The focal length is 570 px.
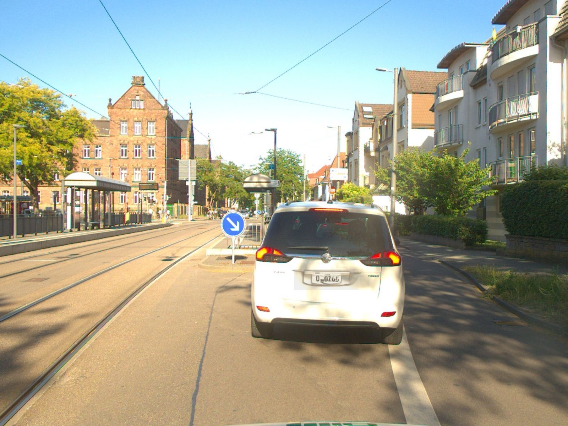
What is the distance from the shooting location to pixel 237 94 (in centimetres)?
2132

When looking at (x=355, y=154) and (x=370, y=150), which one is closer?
(x=370, y=150)

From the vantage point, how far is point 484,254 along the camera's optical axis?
20.1 m

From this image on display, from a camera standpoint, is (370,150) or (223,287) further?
(370,150)

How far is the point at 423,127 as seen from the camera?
49.5m

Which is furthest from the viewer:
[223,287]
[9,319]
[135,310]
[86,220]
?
[86,220]

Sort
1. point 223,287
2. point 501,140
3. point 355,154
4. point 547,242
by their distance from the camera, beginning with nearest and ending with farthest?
point 223,287 < point 547,242 < point 501,140 < point 355,154

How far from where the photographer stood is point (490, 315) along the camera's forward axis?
9.01 meters

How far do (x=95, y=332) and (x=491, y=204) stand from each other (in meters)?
27.1

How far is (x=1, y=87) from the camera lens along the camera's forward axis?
173ft

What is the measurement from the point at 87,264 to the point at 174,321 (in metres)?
9.41

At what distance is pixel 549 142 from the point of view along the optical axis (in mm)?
24593

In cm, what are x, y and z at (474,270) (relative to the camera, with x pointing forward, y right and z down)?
(1453, 487, 140)

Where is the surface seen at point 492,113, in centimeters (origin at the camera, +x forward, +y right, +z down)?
(2873, 1056, -483)

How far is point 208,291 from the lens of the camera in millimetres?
11051

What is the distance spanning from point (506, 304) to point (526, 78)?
19.7m

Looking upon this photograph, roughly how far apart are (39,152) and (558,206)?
4630cm

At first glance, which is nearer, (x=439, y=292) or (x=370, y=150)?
(x=439, y=292)

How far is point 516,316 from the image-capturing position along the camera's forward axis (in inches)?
353

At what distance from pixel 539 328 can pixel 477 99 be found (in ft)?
93.1

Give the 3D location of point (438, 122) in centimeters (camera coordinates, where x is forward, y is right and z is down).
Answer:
(4014, 1088, -607)

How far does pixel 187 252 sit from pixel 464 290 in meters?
11.7

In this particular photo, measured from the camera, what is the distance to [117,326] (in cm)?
767
